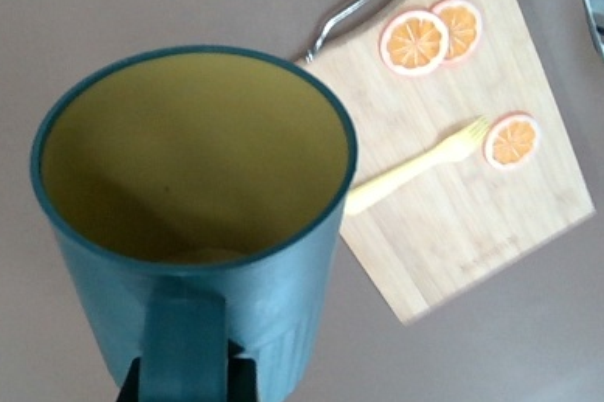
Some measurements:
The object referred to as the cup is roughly 4 inches long.
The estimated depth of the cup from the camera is 8 inches.
